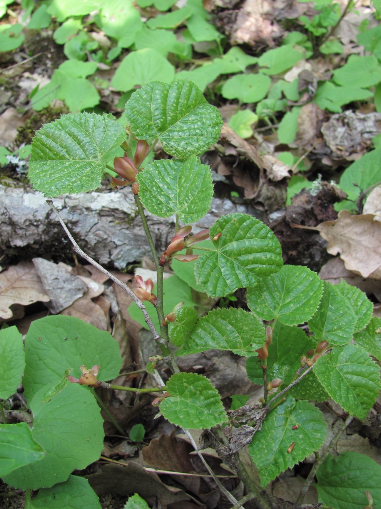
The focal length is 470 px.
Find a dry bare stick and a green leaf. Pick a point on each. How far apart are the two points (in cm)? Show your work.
Dry bare stick: pixel (107, 273), depth ≈ 29.0 cm
Green leaf: pixel (64, 354), depth ≈ 34.6 cm
Offset in the image plane ≈ 7.5 cm
Depth offset = 34.6 - 29.0 = 5.6 cm
Straight-line distance = sqrt(offset in the image plane^2 + depth offset^2) = sqrt(7.5^2 + 5.6^2) = 9.4 cm
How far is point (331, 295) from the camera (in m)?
0.32
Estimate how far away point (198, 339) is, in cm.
29.4
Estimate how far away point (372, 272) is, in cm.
41.0
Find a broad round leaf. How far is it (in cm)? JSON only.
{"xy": [62, 437], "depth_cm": 30.5}
